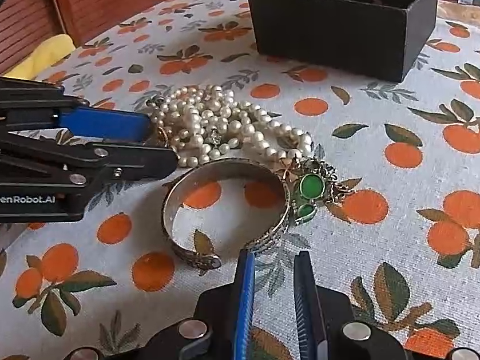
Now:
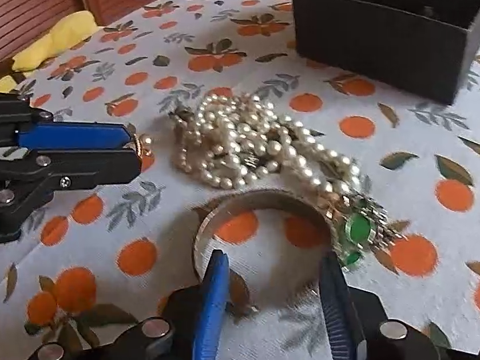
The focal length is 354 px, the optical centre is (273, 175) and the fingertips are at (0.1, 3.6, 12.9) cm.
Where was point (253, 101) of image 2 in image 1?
[215, 90]
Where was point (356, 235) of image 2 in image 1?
[309, 192]
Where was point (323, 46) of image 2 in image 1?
[279, 41]
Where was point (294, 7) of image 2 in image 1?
[251, 9]
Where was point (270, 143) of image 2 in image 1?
[231, 123]
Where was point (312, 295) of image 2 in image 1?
[271, 246]
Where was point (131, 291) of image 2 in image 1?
[109, 257]
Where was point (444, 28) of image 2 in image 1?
[385, 11]
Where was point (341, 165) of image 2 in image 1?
[295, 137]
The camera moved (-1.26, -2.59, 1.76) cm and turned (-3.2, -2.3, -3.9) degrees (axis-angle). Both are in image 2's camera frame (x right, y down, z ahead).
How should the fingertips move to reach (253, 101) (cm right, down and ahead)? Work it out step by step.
Same point in image 1: (215, 90)
Lens distortion: small
Without the rotation = (215, 90) rotated by (3.2, 2.3, 3.9) degrees = (235, 66)
Shift in y = 66 - 101 = -35 px
Pixels from centre = 66 - 175 = -109 px
Depth = (focal length * move down - pixels from centre * move ahead) / shift = (354 * (-2.59) - (-109) * 1.76) / (-35) = (-916.86 - (-191.84)) / (-35) = -725.02 / (-35) = 20.7 cm
Right of the camera = (x - centre x) * depth / focal length = (253 - 273) * 20.7 / 354 = -1.2 cm
Down from the camera = (y - centre y) * depth / focal length = (101 - 175) * 20.7 / 354 = -4.3 cm
Offset = (right, down, depth) - fingertips = (-1.2, -4.3, 20.7) - (0.1, 3.6, 12.9) = (-1.3, -7.9, 7.8) cm
Would the fingertips close on that exact spot? no
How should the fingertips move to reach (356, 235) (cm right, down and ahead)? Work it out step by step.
Same point in image 1: (309, 192)
Lens distortion: small
Without the rotation = (309, 192) rotated by (3.2, 2.3, 3.9) degrees = (323, 175)
Shift in y = 175 - 235 = -60 px
Pixels from centre = 175 - 175 = 0 px
Depth = (focal length * move down - pixels from centre * move ahead) / shift = (354 * (-2.59) - 0 * 1.76) / (-60) = (-916.86 - 0) / (-60) = -916.86 / (-60) = 15.3 cm
Right of the camera ~ 3.7 cm
Down from the camera ~ 2.7 cm
Offset = (right, down, depth) - fingertips = (3.7, 2.7, 15.3) - (0.1, 3.6, 12.9) = (3.6, -0.9, 2.4) cm
Would the fingertips close on that exact spot? no
